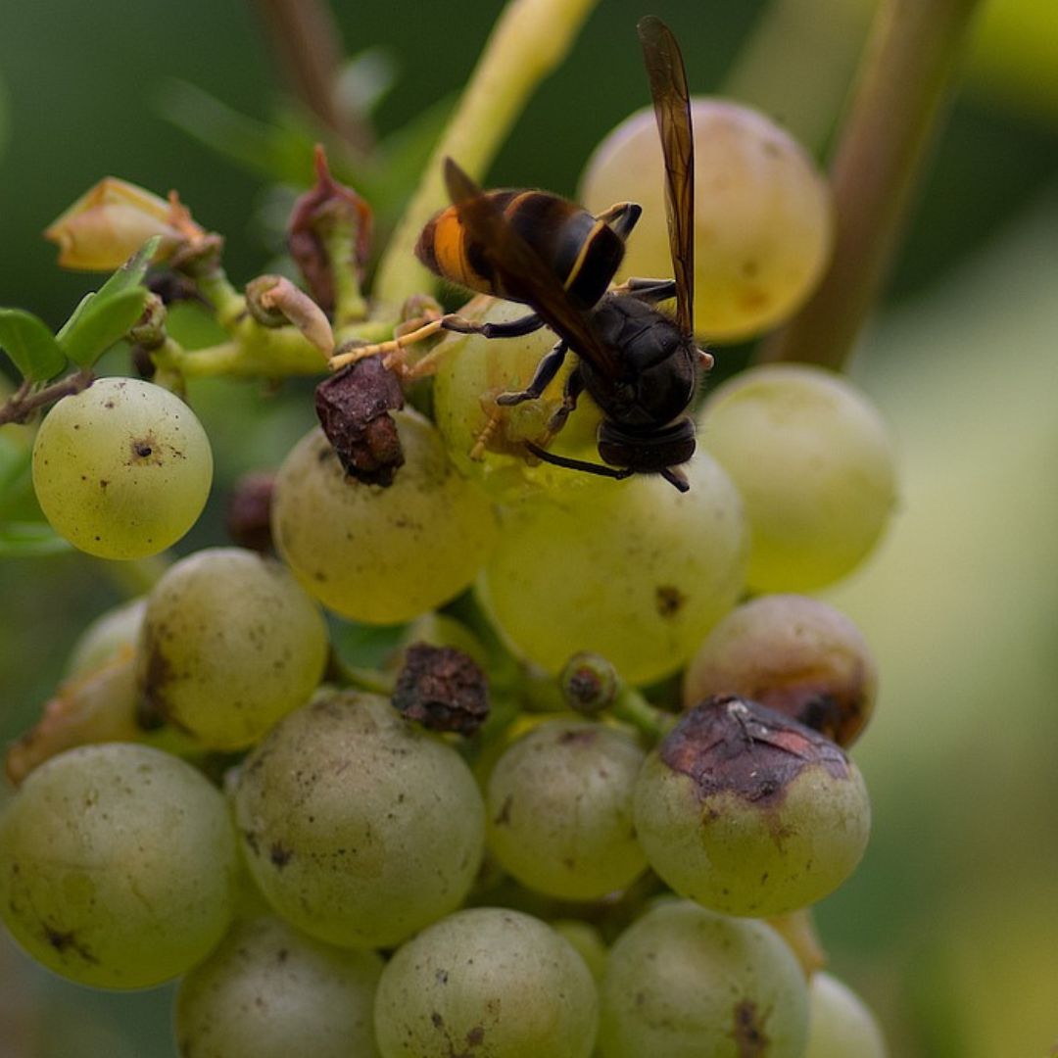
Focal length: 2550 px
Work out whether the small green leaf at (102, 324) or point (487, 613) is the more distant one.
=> The farther one is point (487, 613).
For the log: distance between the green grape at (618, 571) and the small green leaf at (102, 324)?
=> I'd say 3.5cm.
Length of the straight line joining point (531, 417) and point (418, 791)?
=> Best guess: 2.2cm.
